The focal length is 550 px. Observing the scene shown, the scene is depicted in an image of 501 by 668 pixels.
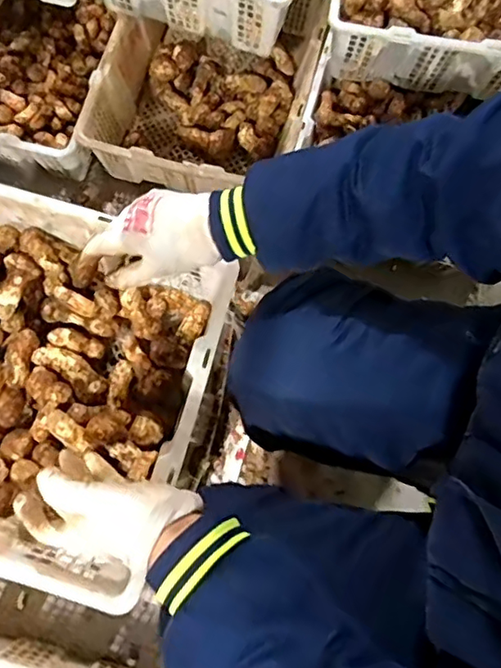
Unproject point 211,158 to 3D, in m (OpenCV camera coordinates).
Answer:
(-0.075, -0.337, 1.001)

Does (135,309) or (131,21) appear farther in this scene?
(131,21)

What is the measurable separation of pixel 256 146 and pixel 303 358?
1.994 ft

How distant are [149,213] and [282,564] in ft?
1.01

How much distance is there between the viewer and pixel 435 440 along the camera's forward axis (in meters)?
0.50

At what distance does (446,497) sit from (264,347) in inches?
8.06

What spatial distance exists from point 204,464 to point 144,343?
0.25 metres

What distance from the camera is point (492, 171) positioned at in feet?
1.22

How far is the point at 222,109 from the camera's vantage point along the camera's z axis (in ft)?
3.40

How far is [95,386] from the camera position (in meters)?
0.68

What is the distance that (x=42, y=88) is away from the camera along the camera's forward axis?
3.199 ft

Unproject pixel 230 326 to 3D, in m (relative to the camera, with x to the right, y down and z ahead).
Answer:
(-0.035, -0.020, 0.931)

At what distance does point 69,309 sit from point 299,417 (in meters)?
0.34

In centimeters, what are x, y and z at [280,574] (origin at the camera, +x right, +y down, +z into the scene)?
(2.0, 16.4, 43.0)

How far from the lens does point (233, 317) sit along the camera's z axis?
966 millimetres

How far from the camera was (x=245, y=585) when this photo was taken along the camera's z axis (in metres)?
0.41

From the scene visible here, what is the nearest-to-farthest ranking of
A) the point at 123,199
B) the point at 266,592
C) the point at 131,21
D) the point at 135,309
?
the point at 266,592, the point at 135,309, the point at 131,21, the point at 123,199

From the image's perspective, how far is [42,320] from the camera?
2.343ft

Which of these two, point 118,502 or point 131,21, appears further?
point 131,21

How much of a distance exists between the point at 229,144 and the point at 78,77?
0.32m

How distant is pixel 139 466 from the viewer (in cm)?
63.1

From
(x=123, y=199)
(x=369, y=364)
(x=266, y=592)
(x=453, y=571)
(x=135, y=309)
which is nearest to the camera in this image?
(x=453, y=571)

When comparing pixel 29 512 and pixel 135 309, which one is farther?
pixel 135 309
